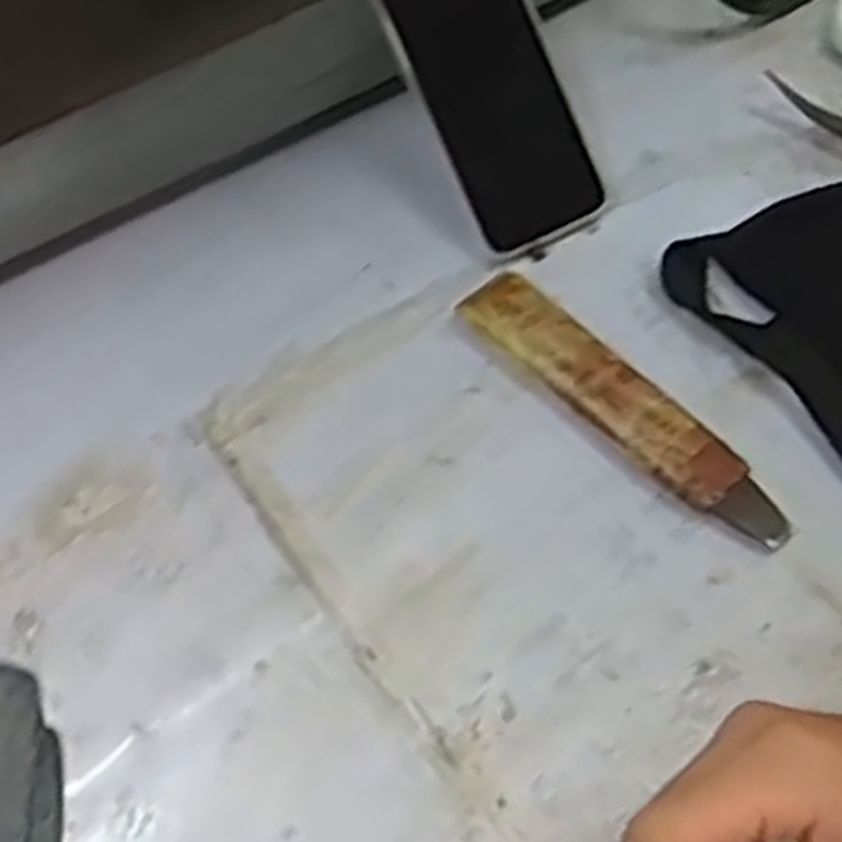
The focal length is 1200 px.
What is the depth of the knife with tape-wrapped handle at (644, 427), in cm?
56.6
